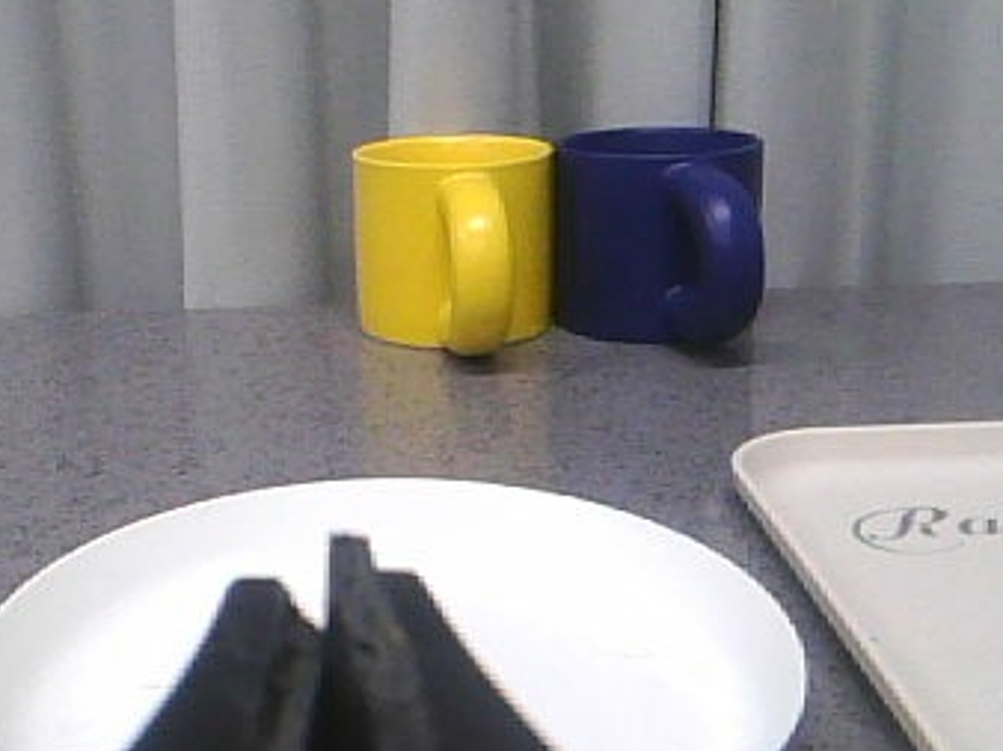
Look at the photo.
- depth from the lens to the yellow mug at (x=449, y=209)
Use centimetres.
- approx. 59.6cm
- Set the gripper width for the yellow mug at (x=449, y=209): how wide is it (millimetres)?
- approx. 85mm
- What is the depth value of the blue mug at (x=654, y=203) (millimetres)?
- approx. 605mm
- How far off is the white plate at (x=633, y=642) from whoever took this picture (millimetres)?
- approx. 359mm
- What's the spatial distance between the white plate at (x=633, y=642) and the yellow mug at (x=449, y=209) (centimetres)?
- approx. 27.0cm
